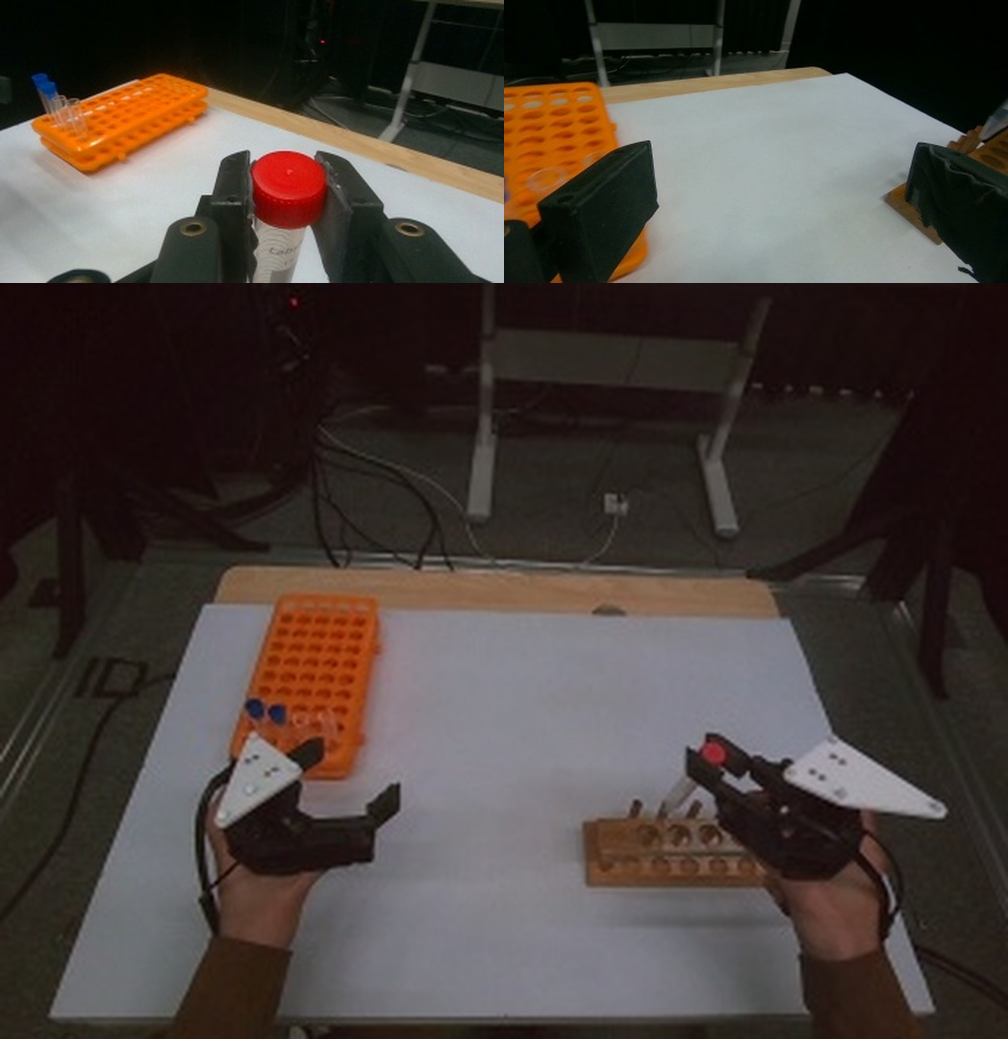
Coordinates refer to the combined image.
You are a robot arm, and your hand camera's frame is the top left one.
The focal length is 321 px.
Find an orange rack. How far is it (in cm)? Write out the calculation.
Location: (121, 119)
Edge pixels: (51, 150), (206, 92)
Span in the image = sqrt((206 - 51)**2 + (150 - 92)**2) = 165 px
Real span ~ 24.4 cm
Depth = focal length * real span / span in the image = 321 * 24.4 / 165 = 47.5 cm
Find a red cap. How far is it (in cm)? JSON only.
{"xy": [288, 187], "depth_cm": 7.6}
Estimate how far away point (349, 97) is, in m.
2.095
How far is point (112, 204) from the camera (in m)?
0.378
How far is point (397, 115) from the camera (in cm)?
167.6
